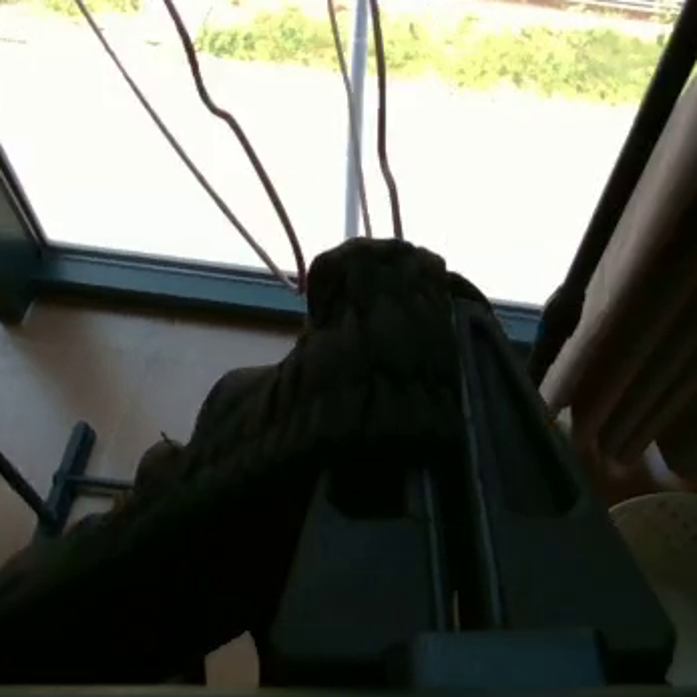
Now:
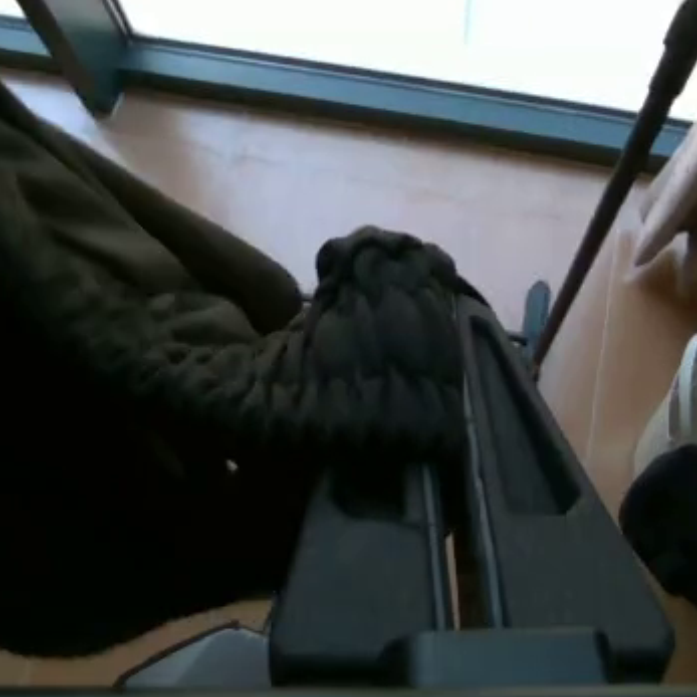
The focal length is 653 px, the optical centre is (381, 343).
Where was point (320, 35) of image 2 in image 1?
[229, 244]
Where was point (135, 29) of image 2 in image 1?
[49, 238]
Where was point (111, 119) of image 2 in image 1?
[22, 325]
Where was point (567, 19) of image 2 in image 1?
[448, 233]
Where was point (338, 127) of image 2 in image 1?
[248, 327]
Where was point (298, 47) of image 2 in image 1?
[208, 254]
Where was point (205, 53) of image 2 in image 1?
[118, 260]
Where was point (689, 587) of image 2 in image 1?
out of view
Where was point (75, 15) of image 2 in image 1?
out of view
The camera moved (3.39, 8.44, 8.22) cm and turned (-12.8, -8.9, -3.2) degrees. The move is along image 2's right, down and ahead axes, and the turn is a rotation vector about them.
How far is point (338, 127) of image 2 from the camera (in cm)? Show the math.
Match in image 1: (248, 327)
Lens distortion: small
Corrected for the turn = (248, 327) rotated by (12.8, 8.9, 3.2) degrees = (354, 175)
Shift in y = 175 − 127 = 48 px
Pixels from centre = 175 − 343 = -168 px
Depth = (focal length × move down − pixels from centre × move ahead) ÷ shift = (653 × 8.44 − (-168) × 8.22) ÷ 48 = (5511.32 − (-1380.96)) ÷ 48 = 6892.28 ÷ 48 = 143.6 cm
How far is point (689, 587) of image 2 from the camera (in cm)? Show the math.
Match in image 1: out of view, so can't triangulate
Depth by eye ≈ 80.8 cm
